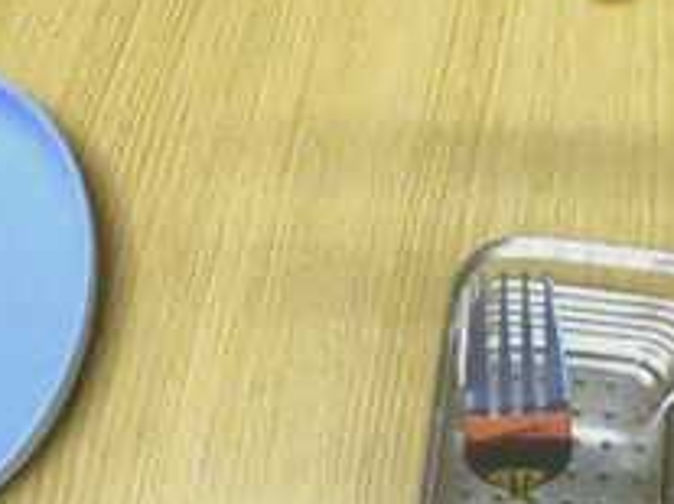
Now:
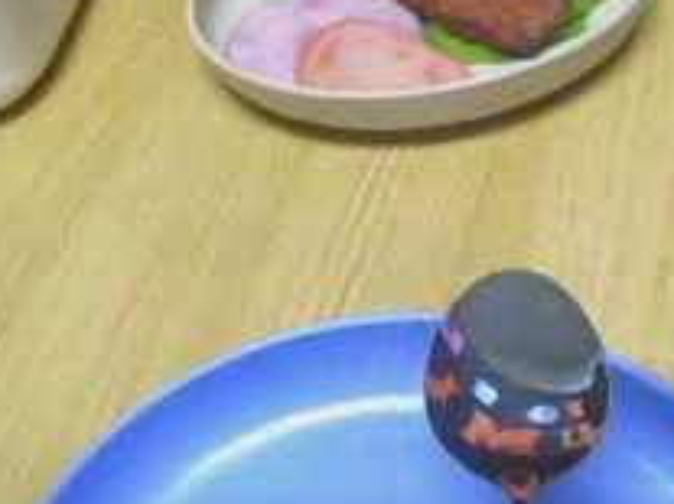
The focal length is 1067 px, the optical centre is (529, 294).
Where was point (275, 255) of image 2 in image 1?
out of view
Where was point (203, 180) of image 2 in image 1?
out of view
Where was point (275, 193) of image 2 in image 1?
out of view
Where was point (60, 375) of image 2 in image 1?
out of view
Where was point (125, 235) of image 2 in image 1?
out of view
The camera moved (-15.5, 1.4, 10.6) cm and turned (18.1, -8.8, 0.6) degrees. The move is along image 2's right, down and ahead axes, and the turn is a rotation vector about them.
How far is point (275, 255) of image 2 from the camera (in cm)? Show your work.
Match in image 1: out of view, so can't triangulate
Depth ≈ 35.5 cm
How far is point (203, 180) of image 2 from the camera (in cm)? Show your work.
Match in image 1: out of view, so can't triangulate
Depth ≈ 38.6 cm
